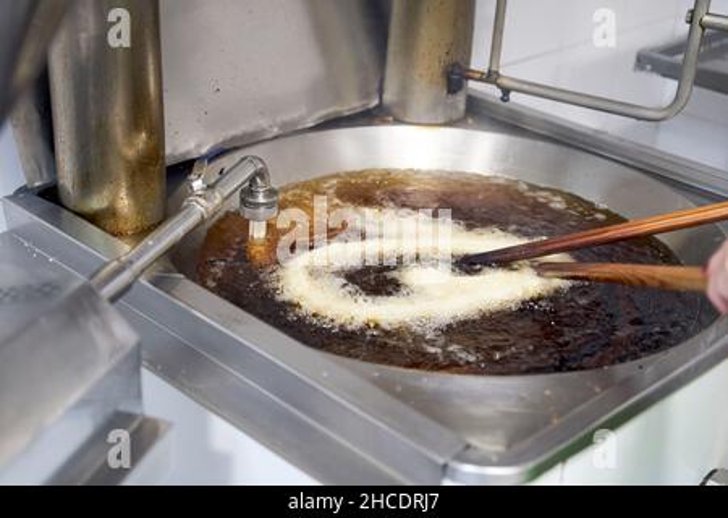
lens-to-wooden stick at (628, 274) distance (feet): 4.8
